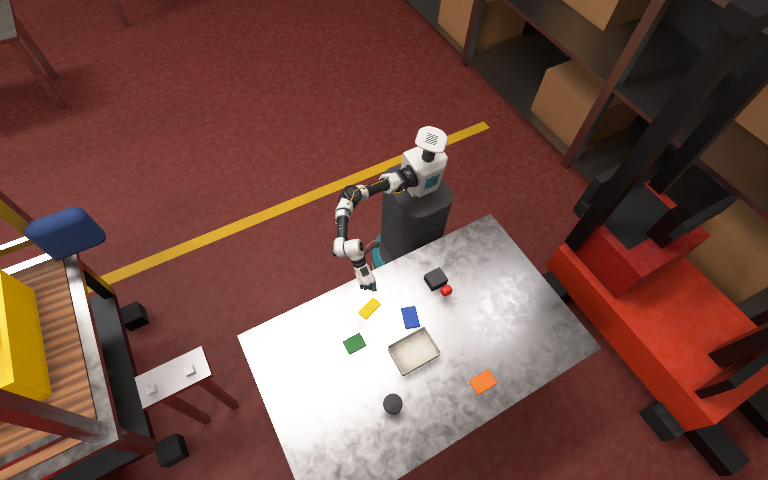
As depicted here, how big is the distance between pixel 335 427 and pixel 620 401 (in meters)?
1.997

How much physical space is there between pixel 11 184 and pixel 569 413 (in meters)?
4.672

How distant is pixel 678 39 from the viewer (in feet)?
11.544

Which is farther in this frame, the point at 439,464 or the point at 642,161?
the point at 439,464

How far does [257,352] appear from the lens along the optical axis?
85.51 inches

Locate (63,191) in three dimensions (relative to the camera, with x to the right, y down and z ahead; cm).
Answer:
(-266.4, -40.3, 363.1)

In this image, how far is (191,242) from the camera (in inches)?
134.07

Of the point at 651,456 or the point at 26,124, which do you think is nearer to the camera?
the point at 651,456

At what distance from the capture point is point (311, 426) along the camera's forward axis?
6.565 feet

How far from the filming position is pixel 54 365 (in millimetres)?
2016

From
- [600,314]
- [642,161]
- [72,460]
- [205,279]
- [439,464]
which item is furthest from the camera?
[205,279]

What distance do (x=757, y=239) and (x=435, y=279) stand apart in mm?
2269

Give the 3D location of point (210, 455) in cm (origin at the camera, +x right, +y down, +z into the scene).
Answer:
(-104.8, 130.2, 263.9)

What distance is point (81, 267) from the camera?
233.1 cm

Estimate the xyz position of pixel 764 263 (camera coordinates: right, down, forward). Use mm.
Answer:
(2463, 152, 2827)

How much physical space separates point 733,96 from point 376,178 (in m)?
2.438

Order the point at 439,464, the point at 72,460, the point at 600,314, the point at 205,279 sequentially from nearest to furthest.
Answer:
the point at 72,460 → the point at 439,464 → the point at 600,314 → the point at 205,279

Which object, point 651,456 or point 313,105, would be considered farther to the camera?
point 313,105

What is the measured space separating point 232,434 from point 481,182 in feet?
8.901

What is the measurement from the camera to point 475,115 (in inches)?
167.63

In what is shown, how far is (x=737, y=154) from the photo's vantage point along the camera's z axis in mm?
2868

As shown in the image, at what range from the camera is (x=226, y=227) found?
11.442 feet

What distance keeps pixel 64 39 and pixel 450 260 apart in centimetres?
493.6
